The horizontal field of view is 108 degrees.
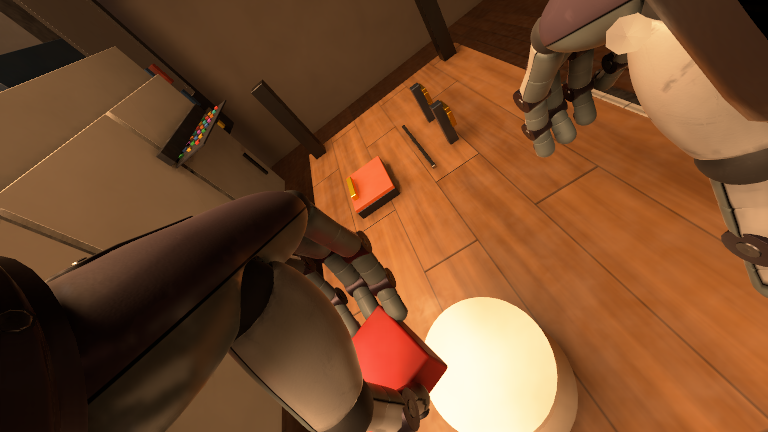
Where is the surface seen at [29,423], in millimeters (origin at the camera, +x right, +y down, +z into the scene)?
(-44, 25, 35)

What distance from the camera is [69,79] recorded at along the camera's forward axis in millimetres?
1045

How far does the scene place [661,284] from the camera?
1.183ft

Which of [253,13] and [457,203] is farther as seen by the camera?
[253,13]

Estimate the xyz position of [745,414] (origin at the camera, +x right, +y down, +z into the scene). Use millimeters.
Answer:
(349, 192, 274)

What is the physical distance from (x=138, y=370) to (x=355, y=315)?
1.879 feet

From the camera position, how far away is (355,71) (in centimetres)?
335.1

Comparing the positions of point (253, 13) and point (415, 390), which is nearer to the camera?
point (415, 390)

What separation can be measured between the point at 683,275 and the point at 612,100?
1627 millimetres

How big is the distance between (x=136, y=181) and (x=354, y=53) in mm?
2894

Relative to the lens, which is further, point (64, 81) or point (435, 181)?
point (64, 81)

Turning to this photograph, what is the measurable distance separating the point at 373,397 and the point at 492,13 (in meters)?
3.704

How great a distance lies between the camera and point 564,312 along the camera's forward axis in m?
0.399

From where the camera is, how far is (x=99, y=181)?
86.0 centimetres

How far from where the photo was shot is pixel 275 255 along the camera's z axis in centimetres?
9.2

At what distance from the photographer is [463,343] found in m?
0.338

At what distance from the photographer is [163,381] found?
5.2cm

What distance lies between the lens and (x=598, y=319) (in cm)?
37.4

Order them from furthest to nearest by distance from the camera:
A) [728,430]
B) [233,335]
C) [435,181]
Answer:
[435,181] → [728,430] → [233,335]

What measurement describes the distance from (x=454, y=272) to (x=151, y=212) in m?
1.011

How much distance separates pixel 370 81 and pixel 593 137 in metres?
3.340

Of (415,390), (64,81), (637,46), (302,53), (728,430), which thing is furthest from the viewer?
(302,53)

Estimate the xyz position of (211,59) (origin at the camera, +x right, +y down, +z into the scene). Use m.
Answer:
(-1.784, -1.619, 2.933)
